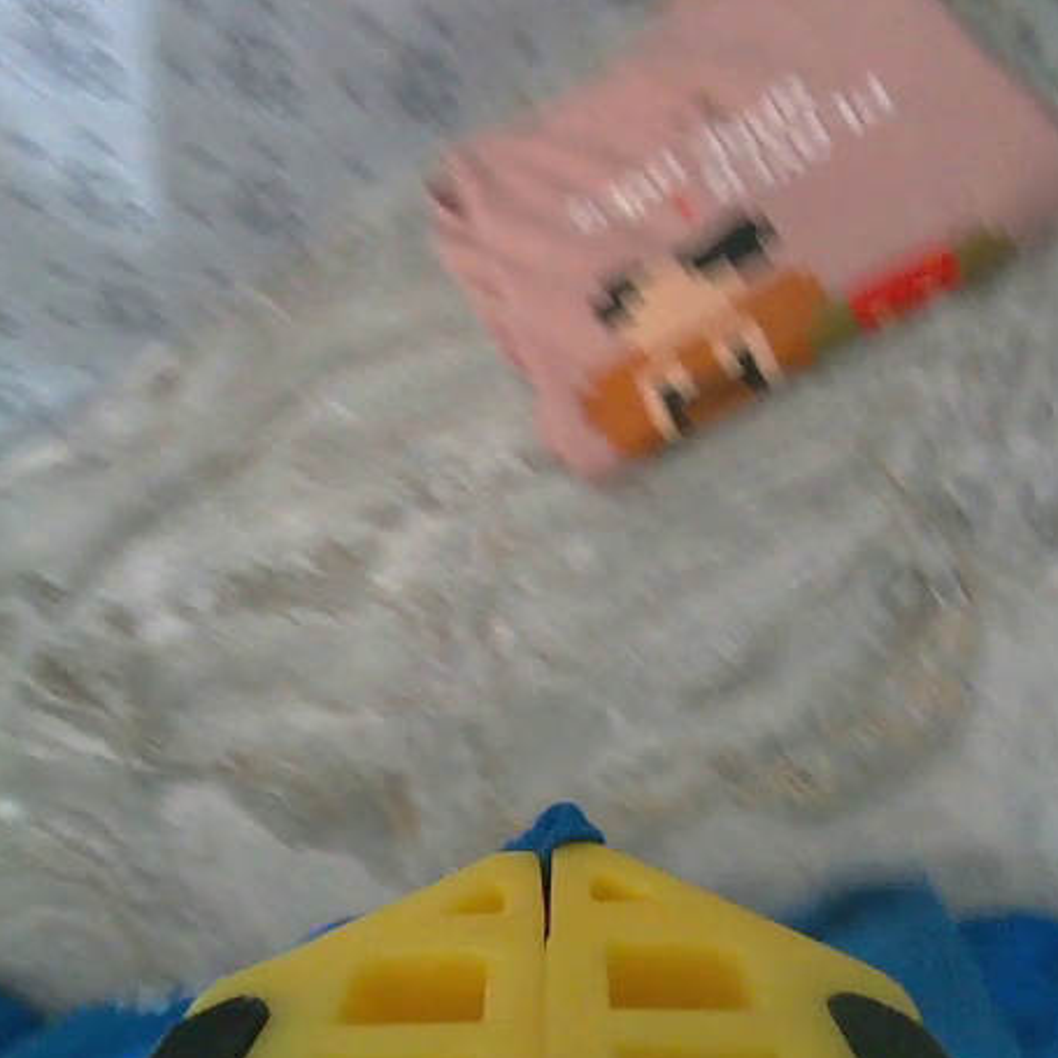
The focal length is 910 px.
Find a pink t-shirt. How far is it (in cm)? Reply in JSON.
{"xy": [798, 166], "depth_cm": 37.6}
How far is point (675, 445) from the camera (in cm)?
39.9
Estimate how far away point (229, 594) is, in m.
0.51
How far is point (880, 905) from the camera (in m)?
0.30
